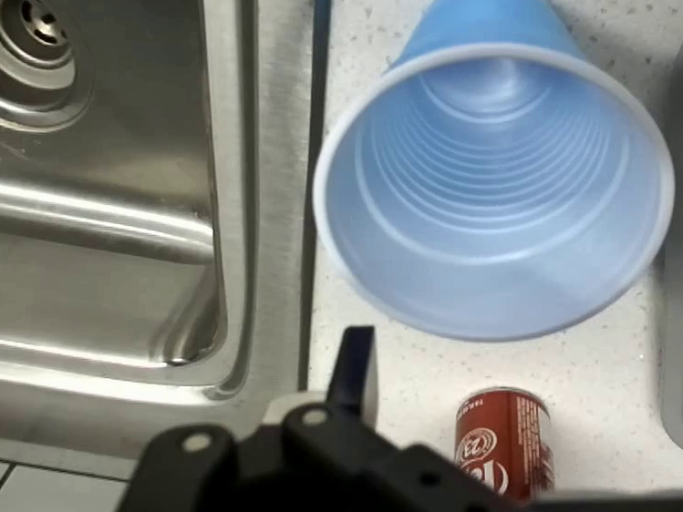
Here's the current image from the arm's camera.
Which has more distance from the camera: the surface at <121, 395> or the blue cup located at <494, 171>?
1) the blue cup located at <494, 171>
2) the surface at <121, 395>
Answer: 2
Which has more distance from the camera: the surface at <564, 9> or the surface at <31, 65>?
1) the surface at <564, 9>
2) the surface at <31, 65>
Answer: 2
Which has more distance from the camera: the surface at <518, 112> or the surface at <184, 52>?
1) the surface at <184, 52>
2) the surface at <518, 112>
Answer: 1
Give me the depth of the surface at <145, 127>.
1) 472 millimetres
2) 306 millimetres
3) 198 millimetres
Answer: 1
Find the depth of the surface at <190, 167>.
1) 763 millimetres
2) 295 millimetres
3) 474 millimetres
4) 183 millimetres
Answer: 3
